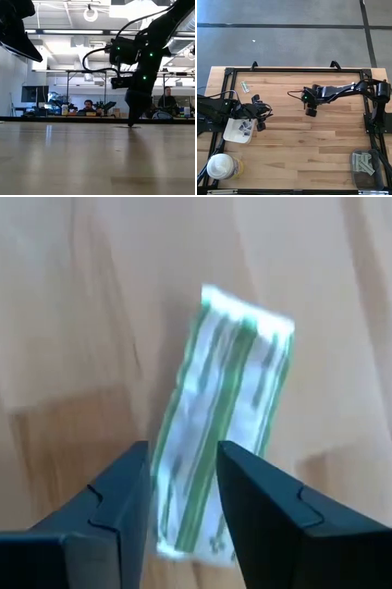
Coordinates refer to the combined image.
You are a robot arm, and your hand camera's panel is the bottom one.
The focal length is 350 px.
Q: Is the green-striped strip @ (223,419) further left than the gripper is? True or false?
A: false
